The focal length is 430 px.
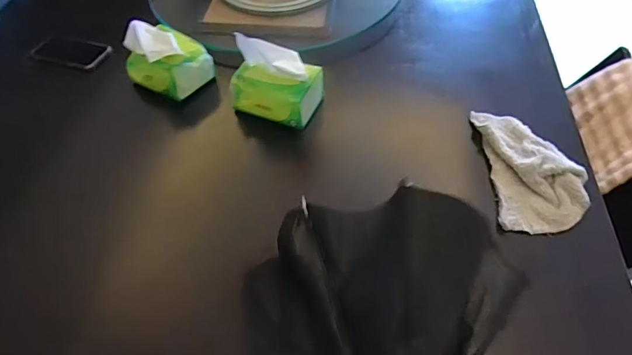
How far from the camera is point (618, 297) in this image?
0.527m

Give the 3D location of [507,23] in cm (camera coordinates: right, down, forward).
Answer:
(42.0, -33.8, 93.7)

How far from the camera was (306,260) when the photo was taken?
0.400m

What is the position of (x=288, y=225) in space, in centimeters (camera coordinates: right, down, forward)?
(-2.7, 4.7, 42.1)

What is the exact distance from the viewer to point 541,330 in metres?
0.540

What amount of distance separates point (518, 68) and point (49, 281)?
1.406 meters

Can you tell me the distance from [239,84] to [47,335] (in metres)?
1.137

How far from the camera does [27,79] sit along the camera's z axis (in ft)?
3.790

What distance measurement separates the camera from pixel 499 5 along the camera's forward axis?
0.978 metres

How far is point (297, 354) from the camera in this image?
14.97 inches

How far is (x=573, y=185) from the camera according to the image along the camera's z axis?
0.618 meters

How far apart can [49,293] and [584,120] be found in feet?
4.980

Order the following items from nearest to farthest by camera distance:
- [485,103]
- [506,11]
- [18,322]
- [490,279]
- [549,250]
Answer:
[490,279] → [549,250] → [485,103] → [506,11] → [18,322]

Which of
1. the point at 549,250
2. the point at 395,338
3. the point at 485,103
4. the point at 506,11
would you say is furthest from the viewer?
the point at 506,11

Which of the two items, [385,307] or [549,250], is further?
[549,250]

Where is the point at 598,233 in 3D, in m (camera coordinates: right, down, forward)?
(0.389, 0.077, 0.589)

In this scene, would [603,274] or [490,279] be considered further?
[603,274]

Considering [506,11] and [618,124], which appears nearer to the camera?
[618,124]

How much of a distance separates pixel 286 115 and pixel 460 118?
307mm

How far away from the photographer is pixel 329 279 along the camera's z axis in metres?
0.382

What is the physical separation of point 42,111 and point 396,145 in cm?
102.0

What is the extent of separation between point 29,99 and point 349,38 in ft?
2.928

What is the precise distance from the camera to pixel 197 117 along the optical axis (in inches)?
32.68
